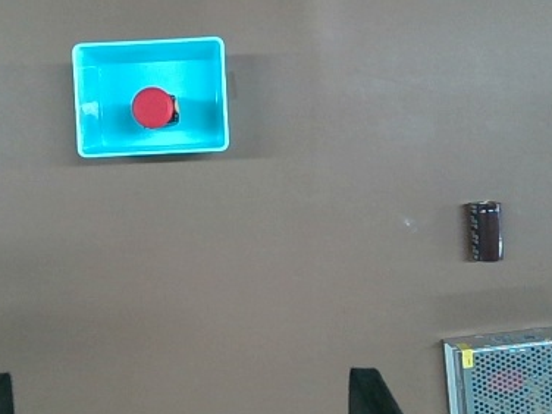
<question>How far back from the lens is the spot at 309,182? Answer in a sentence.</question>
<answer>The depth of the spot at 309,182 is 616 mm.</answer>
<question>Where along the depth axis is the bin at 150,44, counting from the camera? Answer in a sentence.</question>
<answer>From the look of it, the bin at 150,44 is 531 mm from the camera.</answer>
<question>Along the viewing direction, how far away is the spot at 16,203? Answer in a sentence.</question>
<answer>The spot at 16,203 appears at a camera distance of 588 mm.</answer>
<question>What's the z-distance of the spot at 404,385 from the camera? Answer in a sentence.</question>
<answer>The camera's distance to the spot at 404,385 comes out to 649 mm.</answer>
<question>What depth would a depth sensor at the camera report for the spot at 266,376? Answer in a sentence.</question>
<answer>The camera is separated from the spot at 266,376 by 633 mm.</answer>
